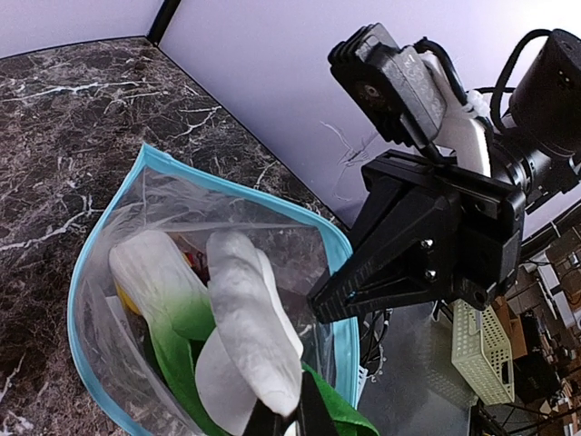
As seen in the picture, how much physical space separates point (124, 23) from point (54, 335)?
27.46 inches

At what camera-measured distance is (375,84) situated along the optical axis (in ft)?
0.363

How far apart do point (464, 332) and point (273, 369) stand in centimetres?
71.0

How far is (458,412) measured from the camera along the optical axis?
0.527 metres

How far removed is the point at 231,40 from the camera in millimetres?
638

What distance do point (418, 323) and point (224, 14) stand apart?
0.835 meters

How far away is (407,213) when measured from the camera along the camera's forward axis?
0.450ft

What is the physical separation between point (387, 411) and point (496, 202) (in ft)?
1.489

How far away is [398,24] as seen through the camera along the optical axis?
488mm

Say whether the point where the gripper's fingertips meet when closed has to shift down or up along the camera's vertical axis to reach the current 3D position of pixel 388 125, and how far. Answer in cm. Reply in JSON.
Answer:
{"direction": "up", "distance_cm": 9.6}

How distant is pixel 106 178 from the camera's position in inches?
14.88

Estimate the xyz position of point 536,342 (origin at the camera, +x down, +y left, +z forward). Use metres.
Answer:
(1.323, -2.711, 2.372)

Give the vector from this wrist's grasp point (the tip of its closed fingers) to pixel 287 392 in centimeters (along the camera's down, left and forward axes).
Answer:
(-0.9, 0.1, -2.0)

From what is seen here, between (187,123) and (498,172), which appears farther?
(187,123)

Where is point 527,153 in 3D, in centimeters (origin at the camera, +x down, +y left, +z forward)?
(-4.0, -15.2, 14.9)

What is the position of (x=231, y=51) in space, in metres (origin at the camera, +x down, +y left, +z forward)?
(-0.391, 0.118, 0.649)

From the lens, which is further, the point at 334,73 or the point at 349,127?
the point at 349,127

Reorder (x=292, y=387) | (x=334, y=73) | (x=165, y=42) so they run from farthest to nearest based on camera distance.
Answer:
(x=165, y=42)
(x=334, y=73)
(x=292, y=387)

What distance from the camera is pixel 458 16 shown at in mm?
430

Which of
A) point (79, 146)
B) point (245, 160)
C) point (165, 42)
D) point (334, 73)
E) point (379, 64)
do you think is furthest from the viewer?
point (165, 42)

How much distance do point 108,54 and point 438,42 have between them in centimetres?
66.0

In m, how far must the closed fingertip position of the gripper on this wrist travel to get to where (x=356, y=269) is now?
0.065

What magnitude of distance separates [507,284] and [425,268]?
51mm

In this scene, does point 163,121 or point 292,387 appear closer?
point 292,387

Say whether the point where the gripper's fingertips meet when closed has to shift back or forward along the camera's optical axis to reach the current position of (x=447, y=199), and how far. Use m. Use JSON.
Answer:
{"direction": "forward", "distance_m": 0.038}

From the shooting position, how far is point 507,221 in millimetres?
117

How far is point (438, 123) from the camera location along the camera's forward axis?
0.117m
